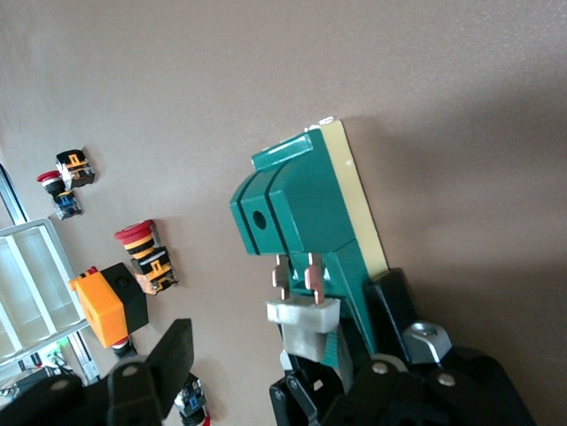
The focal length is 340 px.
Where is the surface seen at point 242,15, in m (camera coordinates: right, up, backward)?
(-0.023, 0.105, -0.181)

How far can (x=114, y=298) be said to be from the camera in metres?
0.455

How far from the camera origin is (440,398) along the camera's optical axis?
0.098 metres

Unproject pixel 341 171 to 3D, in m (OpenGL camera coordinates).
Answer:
(0.025, 0.019, -0.155)

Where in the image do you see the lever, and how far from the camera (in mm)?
[301,324], 147 mm

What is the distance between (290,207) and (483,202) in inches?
2.87

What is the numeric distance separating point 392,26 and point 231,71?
0.103 m

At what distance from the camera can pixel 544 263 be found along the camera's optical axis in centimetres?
12.0

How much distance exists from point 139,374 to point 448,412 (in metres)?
0.095

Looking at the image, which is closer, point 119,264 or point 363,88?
point 363,88

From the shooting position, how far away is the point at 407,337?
0.470ft

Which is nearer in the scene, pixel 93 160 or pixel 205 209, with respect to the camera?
pixel 205 209

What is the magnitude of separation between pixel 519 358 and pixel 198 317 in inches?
11.83

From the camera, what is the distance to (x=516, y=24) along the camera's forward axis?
0.104 meters

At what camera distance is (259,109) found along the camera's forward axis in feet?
0.643

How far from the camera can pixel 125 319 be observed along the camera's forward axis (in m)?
0.469

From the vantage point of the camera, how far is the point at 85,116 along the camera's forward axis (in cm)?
40.2
